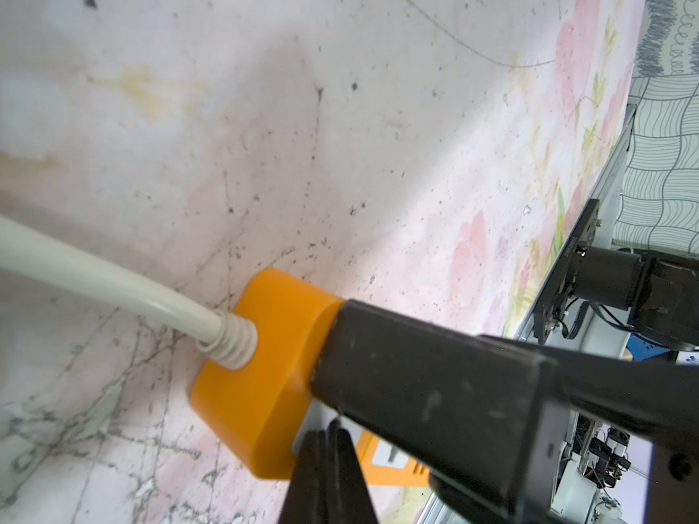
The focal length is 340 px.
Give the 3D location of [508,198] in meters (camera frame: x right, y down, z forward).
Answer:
(0.115, -0.043, 0.257)

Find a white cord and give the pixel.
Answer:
(31, 248)

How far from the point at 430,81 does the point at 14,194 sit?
0.485 ft

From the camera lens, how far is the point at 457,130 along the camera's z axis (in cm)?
17.8

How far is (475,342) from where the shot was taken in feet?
0.29

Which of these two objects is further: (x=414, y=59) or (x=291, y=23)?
(x=414, y=59)

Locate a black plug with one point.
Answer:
[423, 383]

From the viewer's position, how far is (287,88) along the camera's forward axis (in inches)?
3.86

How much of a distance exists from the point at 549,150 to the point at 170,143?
316 millimetres

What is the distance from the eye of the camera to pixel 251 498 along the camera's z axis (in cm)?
13.1

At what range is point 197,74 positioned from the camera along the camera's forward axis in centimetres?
7.9

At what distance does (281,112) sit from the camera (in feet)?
0.32

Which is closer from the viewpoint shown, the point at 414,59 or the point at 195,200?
the point at 195,200

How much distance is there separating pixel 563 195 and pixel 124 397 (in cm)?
41.5

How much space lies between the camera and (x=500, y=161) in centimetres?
23.1

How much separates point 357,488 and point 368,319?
3.7cm

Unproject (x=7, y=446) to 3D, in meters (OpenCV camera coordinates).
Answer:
(-0.075, 0.038, 0.069)

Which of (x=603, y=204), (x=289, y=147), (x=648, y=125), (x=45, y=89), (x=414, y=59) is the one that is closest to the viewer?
(x=45, y=89)

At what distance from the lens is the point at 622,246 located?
736mm
